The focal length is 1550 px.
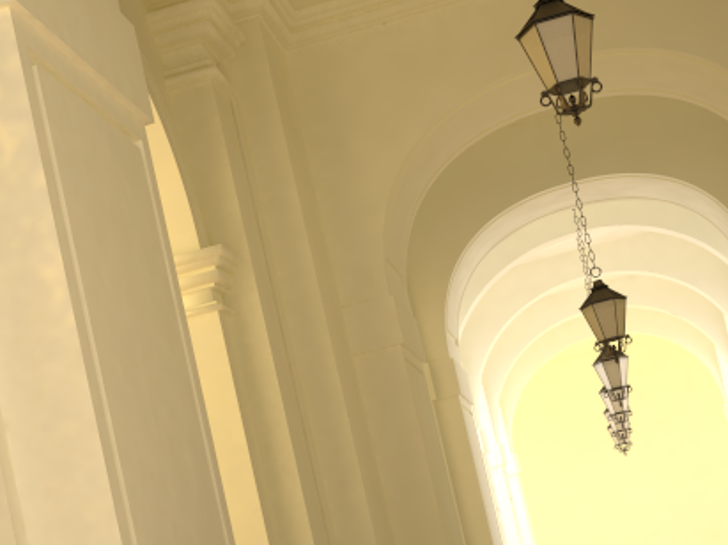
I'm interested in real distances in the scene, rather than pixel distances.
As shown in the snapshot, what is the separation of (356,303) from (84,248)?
834 centimetres

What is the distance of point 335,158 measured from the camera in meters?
13.7

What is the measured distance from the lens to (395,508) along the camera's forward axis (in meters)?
13.1

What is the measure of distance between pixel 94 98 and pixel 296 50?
8246 mm

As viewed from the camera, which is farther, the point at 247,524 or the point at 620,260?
the point at 620,260

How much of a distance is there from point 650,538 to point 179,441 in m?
34.3

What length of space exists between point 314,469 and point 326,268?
1951 mm

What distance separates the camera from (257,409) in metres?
11.7

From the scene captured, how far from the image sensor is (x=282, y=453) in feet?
37.9

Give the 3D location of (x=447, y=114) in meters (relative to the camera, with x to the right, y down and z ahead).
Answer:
(0.72, -1.35, 13.74)

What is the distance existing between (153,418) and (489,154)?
13.0m

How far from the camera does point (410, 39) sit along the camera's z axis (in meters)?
13.8

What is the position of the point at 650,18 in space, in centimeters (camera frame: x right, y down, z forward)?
(242, -211, 1347)

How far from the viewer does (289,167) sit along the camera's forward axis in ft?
41.8

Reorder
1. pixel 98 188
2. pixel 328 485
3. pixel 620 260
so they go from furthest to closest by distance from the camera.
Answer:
pixel 620 260
pixel 328 485
pixel 98 188

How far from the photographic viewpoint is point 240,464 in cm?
1124

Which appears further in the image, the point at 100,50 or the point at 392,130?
the point at 392,130

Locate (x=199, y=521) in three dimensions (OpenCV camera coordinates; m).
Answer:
(-0.61, 0.92, 5.67)

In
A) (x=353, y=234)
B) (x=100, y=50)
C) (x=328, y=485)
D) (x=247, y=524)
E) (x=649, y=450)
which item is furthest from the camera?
(x=649, y=450)

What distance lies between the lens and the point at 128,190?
5942 millimetres

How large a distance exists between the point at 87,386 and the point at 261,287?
7138 millimetres

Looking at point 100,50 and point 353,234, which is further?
point 353,234

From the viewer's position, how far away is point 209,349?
37.5ft
